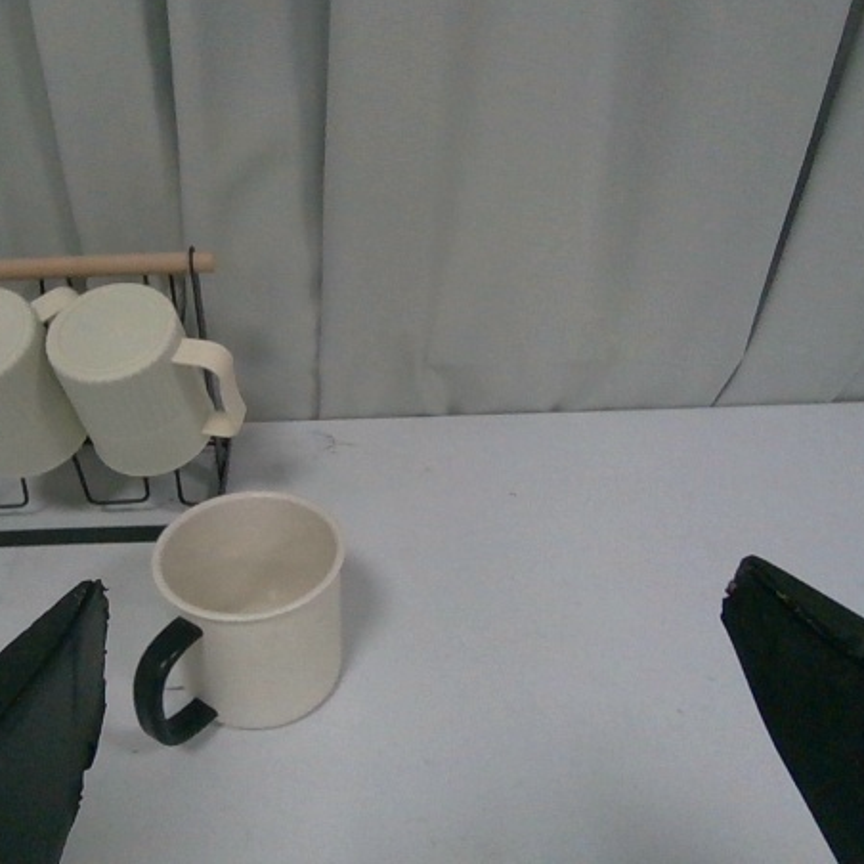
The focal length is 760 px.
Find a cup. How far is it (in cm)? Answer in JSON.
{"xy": [249, 562], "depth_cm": 43.6}
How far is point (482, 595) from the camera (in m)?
0.46
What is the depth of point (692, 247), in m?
0.54
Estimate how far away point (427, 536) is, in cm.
51.0
